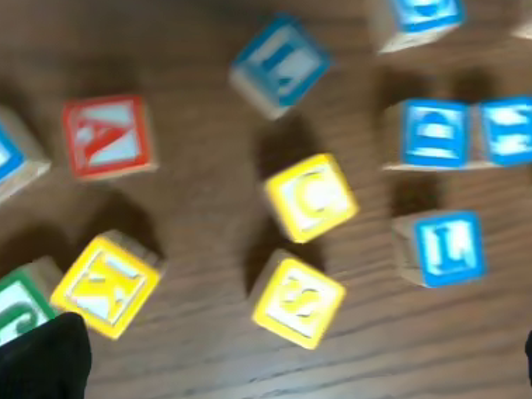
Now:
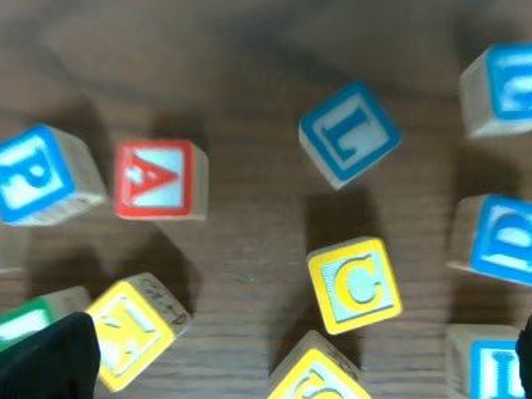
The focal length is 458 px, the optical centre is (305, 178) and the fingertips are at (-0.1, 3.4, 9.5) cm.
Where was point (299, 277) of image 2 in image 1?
[255, 206]
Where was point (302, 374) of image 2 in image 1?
[281, 282]
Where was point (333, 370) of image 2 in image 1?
[307, 272]
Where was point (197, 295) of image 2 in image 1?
[165, 241]
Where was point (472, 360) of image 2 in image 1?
[417, 238]
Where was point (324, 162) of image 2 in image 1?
[262, 95]
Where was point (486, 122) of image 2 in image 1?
[394, 38]
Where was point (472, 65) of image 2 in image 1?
out of view
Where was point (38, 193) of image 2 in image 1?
out of view
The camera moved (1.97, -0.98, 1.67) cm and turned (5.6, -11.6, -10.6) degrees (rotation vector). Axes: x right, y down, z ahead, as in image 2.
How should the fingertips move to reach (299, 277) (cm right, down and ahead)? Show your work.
In image 1: (255, 206)
Lens distortion: small
With the camera's turn undone = (255, 206) rotated by (-5.6, 11.6, 10.6) degrees = (339, 250)
Parallax in x = 339 − 299 = 40 px
Pixels from centre = 339 − 305 = 34 px
Depth = (focal length × move right − pixels from centre × move ahead) / parallax = (458 × 1.97 − 34 × 1.67) / 40 = (902.26 − 56.78) / 40 = 845.48 / 40 = 21.1 cm
Right of the camera = (x − centre x) × depth / focal length = (299 − 305) × 21.1 / 458 = -0.3 cm
Down from the camera = (y − centre y) × depth / focal length = (277 − 178) × 21.1 / 458 = 4.6 cm
Offset = (right, down, depth) − fingertips = (-0.3, 4.6, 21.1) − (-0.1, 3.4, 9.5) = (-0.2, 1.2, 11.6) cm
Between the fingers? no
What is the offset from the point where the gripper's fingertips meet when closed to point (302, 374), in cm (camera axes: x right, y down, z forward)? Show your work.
In image 1: (281, 282)
Lens distortion: small
With the camera's turn undone = (281, 282) rotated by (-5.6, 11.6, 10.6) degrees = (351, 333)
Parallax in x = 351 − 302 = 49 px
Pixels from centre = 351 − 305 = 46 px
Depth = (focal length × move right − pixels from centre × move ahead) / parallax = (458 × 1.97 − 46 × 1.67) / 49 = (902.26 − 76.82) / 49 = 825.44 / 49 = 16.8 cm
Right of the camera = (x − centre x) × depth / focal length = (302 − 305) × 16.8 / 458 = -0.1 cm
Down from the camera = (y − centre y) × depth / focal length = (374 − 178) × 16.8 / 458 = 7.2 cm
Offset = (right, down, depth) − fingertips = (-0.1, 7.2, 16.8) − (-0.1, 3.4, 9.5) = (0.0, 3.8, 7.3) cm
Between the fingers? no
